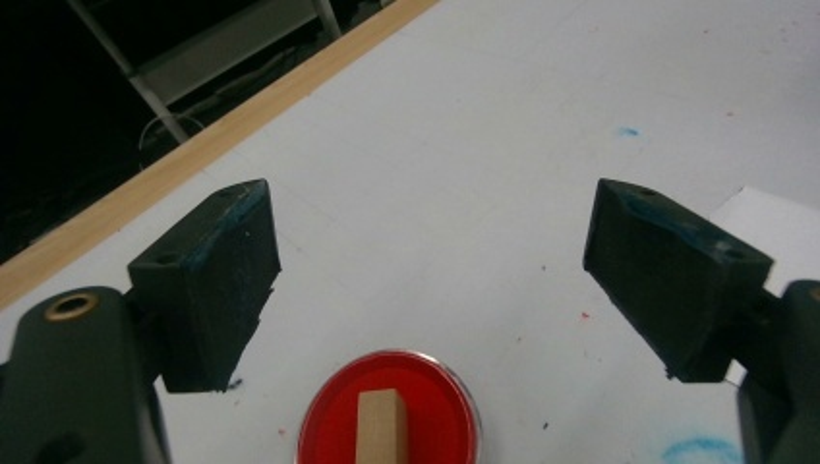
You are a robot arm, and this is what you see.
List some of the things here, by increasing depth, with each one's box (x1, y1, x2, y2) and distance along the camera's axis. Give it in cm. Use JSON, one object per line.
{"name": "wooden block", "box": [356, 389, 408, 464], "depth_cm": 15.0}
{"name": "red round dish", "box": [296, 350, 480, 464], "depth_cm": 17.6}
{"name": "white paper sheet", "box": [712, 188, 820, 385], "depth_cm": 20.5}

